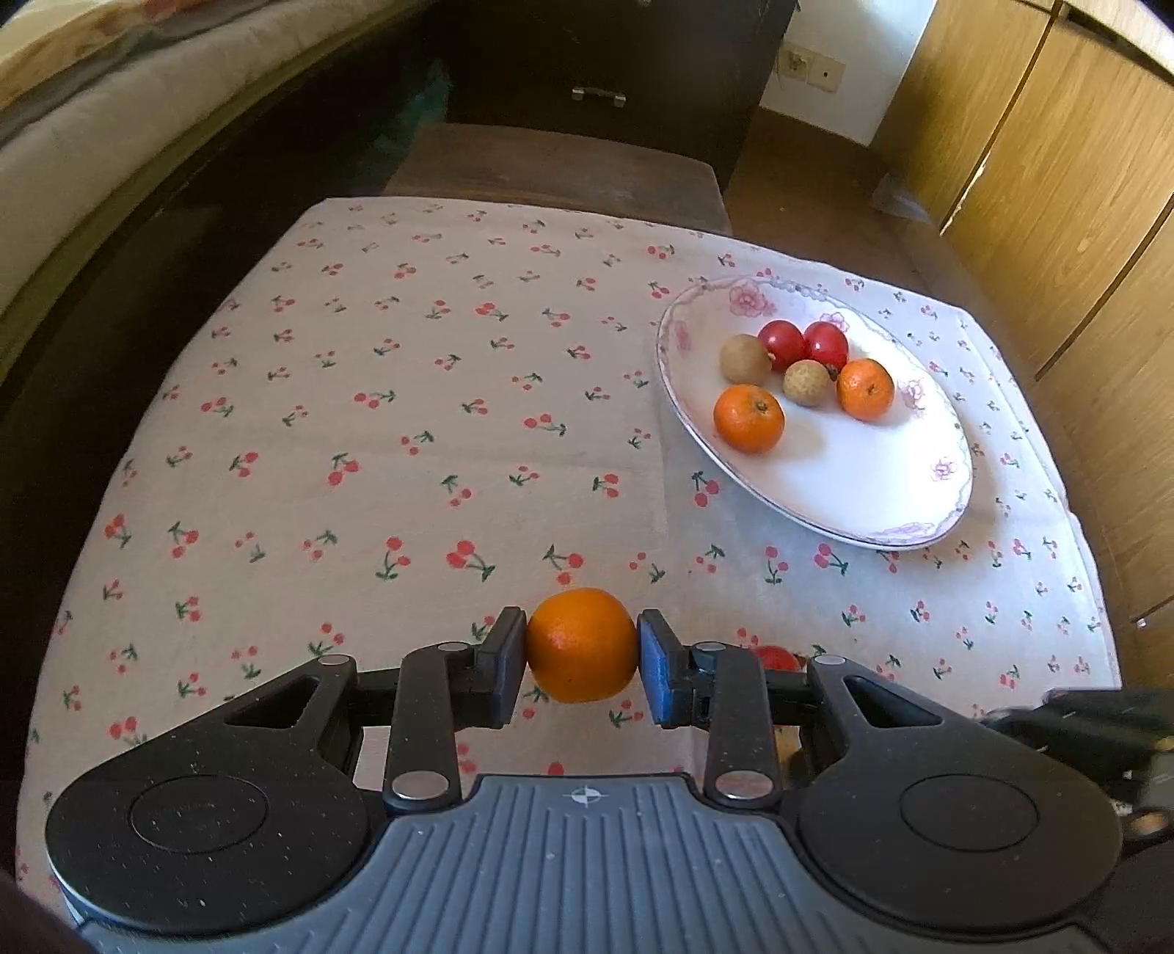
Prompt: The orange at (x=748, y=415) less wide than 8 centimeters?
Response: Yes.

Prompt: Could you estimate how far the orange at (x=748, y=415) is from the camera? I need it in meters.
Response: 0.242 meters.

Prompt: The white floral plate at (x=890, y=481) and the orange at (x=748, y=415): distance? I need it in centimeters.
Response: 9.7 centimeters.

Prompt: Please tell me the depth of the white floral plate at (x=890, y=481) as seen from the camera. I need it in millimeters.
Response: 264 millimeters.

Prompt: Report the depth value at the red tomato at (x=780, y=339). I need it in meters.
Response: 0.282 meters.

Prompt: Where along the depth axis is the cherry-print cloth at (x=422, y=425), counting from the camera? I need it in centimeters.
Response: 23.9 centimeters.

